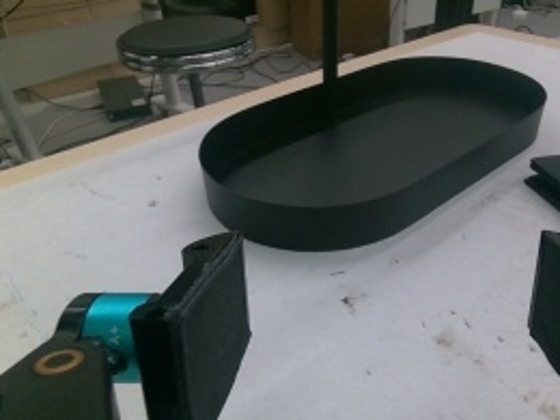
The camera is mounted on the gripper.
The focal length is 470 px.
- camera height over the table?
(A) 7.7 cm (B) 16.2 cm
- B
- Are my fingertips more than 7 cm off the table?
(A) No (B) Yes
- B
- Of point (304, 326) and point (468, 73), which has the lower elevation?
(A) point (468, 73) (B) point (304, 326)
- B
